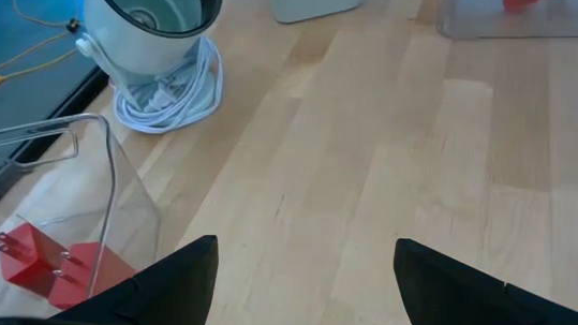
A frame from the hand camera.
Measured sideways from the fingers, the position of the red block @ (29, 252) is 0.19 meters to the left.
The red block @ (29, 252) lies ahead of the gripper tips, along the gripper axis, by 0.13 meters.
For the arm to point straight at the red block @ (29, 252), its up/down shift in the gripper's own frame is 0.08 meters down.
